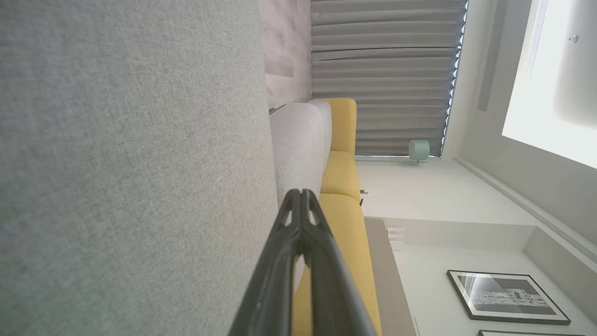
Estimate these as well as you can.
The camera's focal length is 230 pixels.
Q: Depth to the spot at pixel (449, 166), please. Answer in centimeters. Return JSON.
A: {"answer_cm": 313.1}
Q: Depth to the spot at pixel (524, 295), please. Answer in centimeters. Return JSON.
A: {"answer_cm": 145.4}
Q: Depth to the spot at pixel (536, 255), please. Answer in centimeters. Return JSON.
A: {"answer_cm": 175.1}
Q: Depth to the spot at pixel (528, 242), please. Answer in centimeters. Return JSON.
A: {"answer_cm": 183.5}
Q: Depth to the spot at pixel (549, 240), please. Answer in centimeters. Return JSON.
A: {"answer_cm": 165.3}
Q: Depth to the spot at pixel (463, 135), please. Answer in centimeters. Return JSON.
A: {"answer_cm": 329.4}
